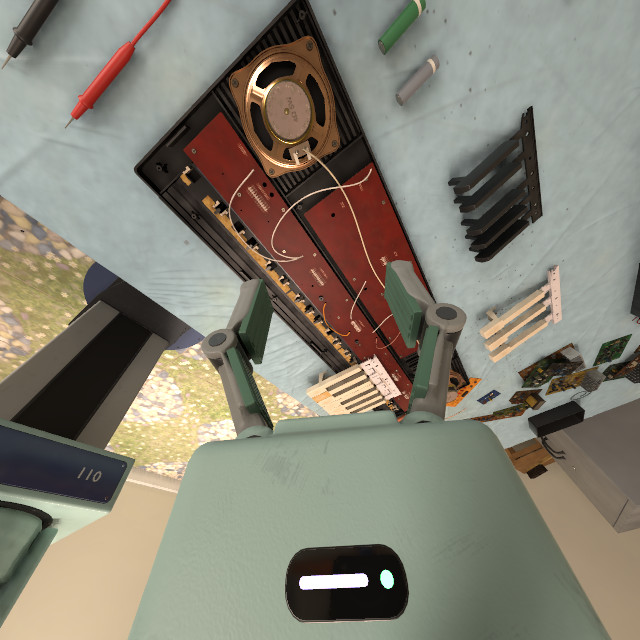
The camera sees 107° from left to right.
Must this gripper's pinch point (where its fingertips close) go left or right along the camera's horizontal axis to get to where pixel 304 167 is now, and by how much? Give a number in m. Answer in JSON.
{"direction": "left", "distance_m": 0.024}

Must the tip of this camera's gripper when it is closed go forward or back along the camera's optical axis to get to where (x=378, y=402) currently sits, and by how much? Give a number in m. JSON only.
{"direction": "forward", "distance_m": 0.464}

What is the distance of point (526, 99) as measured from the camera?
30.2 centimetres

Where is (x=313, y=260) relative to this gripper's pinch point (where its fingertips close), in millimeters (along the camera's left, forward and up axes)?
(14, 237, 81)

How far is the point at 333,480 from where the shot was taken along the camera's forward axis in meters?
0.047

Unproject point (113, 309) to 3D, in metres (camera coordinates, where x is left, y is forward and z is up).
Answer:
(0.746, 0.850, 0.038)

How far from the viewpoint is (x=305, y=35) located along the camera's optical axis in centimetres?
24.6

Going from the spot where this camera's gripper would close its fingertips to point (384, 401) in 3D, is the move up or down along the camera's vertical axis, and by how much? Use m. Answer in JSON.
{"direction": "down", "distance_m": 0.220}

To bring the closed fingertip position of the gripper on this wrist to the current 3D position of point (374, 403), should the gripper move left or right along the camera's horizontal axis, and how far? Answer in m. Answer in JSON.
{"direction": "right", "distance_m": 0.136}

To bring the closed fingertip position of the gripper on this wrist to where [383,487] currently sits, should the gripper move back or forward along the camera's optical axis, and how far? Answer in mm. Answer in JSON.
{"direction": "back", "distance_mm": 90}

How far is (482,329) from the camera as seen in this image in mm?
485

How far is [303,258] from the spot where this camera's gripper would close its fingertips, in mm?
249

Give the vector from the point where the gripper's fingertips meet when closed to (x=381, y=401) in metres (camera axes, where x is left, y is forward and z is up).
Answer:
(-0.152, 0.462, -0.220)

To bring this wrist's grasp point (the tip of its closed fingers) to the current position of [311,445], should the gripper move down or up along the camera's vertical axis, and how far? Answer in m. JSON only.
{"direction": "down", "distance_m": 0.042}

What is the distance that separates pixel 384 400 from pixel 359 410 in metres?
0.070

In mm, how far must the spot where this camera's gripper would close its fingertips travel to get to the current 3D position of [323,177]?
261

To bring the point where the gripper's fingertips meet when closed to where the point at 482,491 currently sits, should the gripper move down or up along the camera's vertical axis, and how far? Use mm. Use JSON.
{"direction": "down", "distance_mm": 45}

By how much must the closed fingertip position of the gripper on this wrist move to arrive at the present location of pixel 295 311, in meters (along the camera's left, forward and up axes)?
(0.050, 0.303, 0.002)
